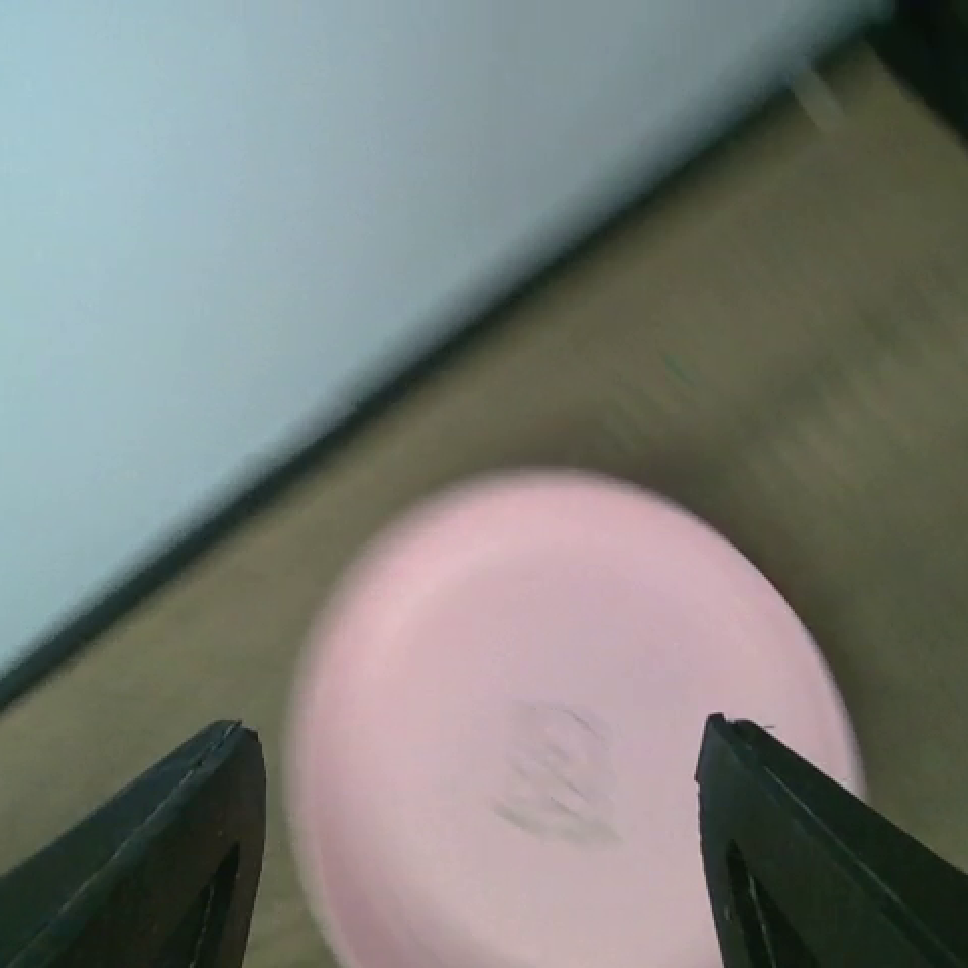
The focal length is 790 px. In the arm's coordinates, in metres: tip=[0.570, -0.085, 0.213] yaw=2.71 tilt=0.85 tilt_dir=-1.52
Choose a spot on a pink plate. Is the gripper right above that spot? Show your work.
Pink plate: pixel (519, 666)
Where the gripper would land: (754, 738)
Error right in the picture ≈ -0.083 m
Error up in the picture ≈ 0.025 m
Picture right, in the arm's axes = (cos(yaw), sin(yaw)) = (cos(2.71), sin(2.71)) = (-0.908, 0.418)
Picture up, in the arm's axes = (-sin(yaw), cos(yaw)) = (-0.418, -0.908)
Move = error right · picture right + error up · picture up = -0.083 · (-0.908, 0.418) + 0.025 · (-0.418, -0.908) = (0.065, -0.057) m
New position = tip + move = (0.570, -0.085) + (0.065, -0.057) = (0.635, -0.142) m
Length of the move = √(0.065² + (-0.057)²) = 0.086 m
Lined up (within 0.02 m)? 0.086 ≥ 0.02, so no
